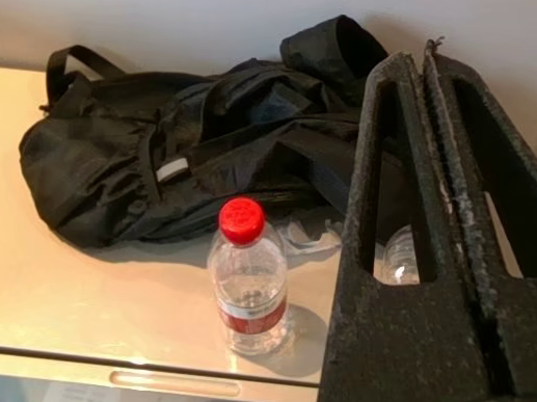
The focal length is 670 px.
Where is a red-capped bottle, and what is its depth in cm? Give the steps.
Position in the image: (248, 263)
Opposite edges: (214, 284), (287, 266)
Span in pixels = sqrt((287 - 214)^2 + (284 - 266)^2) = 75 px
Real span: about 5.7 cm
Distance from the camera = focal length * real span / span in pixels = 670 * 5.7 / 75 = 50.9 cm
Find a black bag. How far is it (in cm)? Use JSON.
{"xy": [156, 143], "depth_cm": 67.3}
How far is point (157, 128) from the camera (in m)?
0.687
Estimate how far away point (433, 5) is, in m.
0.699
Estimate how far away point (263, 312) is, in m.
0.534
